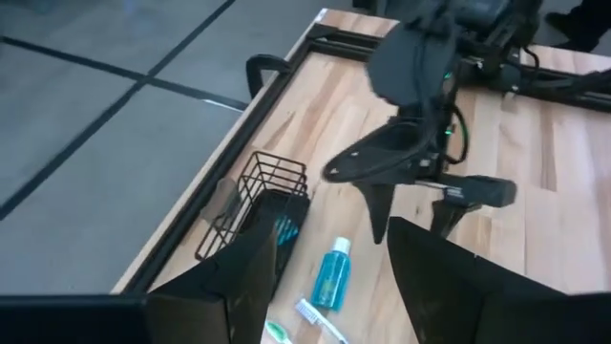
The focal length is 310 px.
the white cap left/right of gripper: right
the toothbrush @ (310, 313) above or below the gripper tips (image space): below
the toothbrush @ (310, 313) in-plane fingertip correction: 0.7 cm to the left / 23.0 cm down
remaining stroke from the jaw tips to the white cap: 26.5 cm
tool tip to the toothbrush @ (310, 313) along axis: 19.7 cm
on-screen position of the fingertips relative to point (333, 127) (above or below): below
